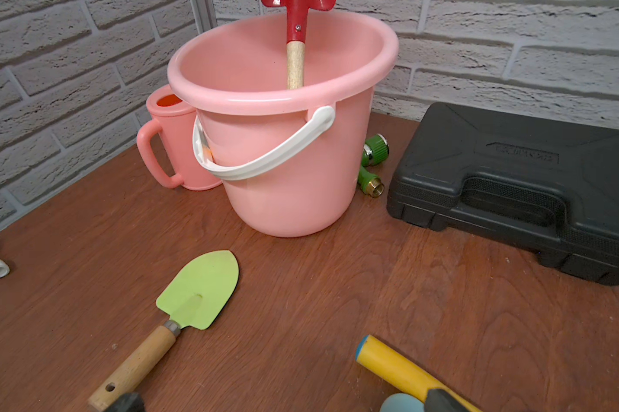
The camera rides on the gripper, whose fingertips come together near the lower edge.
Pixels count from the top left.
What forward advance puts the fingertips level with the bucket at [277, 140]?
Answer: 19.8 cm
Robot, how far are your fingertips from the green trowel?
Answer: 25.7 cm
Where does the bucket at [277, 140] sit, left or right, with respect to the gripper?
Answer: left
